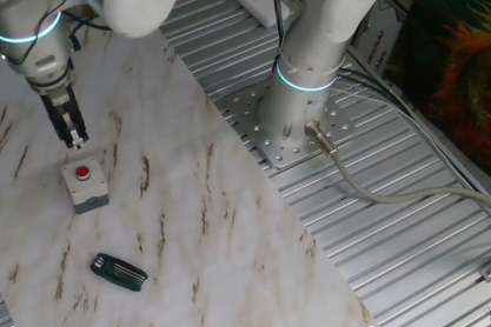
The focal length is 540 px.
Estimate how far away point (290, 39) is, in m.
1.030
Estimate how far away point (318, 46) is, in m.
0.992
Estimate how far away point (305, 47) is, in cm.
100.7
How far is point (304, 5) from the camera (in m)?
0.954
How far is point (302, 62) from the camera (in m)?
1.038
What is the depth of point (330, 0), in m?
0.889
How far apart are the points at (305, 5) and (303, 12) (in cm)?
2.1
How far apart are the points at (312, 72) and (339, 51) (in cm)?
6.2
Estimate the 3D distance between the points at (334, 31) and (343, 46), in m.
0.066
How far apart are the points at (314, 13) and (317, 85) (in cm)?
17.6
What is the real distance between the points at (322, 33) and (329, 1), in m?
0.078
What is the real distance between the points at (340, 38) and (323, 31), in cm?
4.5
